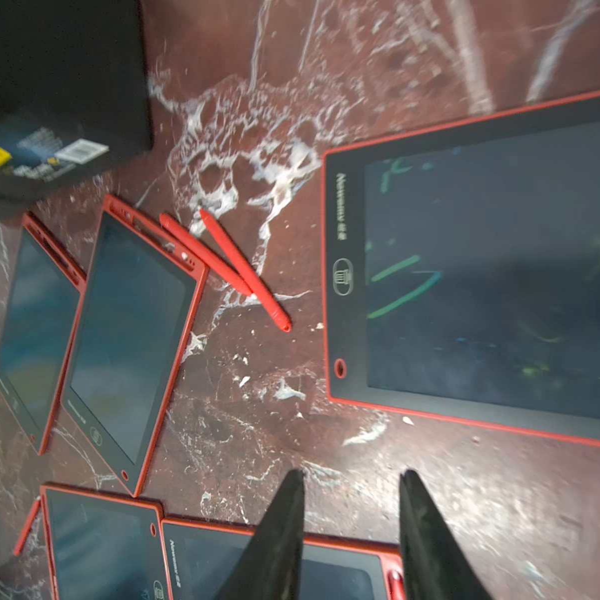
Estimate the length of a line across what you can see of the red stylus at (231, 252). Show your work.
Real span ≈ 11.4 cm
Edges: (200, 209), (289, 331)
Span in the image = √((289 − 200)² + (331 − 209)²) = 151 px
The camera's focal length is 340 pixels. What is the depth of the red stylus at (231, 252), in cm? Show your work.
Distance = focal length × real span ÷ span in the image = 340 × 11.4 ÷ 151 = 25.7 cm
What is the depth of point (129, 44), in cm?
26.5
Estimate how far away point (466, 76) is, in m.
0.171
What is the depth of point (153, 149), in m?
0.283
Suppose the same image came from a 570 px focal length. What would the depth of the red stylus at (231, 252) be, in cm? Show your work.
Distance = focal length × real span ÷ span in the image = 570 × 11.4 ÷ 151 = 43.0 cm
